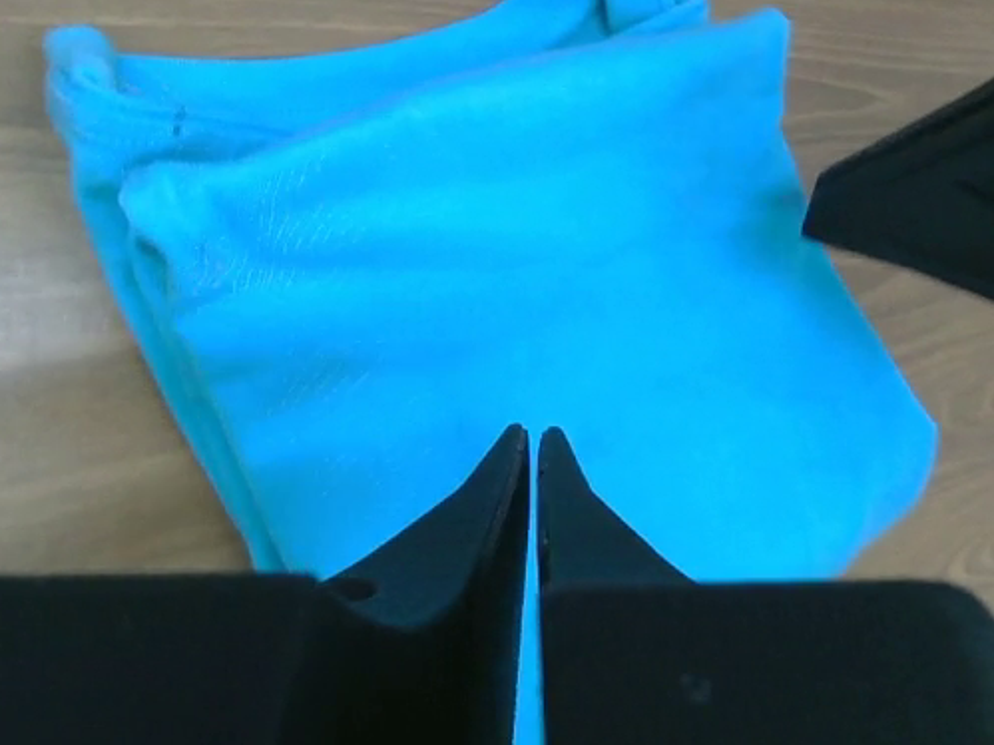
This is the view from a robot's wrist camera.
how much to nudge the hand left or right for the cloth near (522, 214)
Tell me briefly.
Roughly 0.5 cm left for the cloth near (522, 214).
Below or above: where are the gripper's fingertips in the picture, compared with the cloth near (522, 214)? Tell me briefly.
In the picture, the gripper's fingertips are below the cloth near (522, 214).
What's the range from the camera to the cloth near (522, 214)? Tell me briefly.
Looks like 20.8 cm.
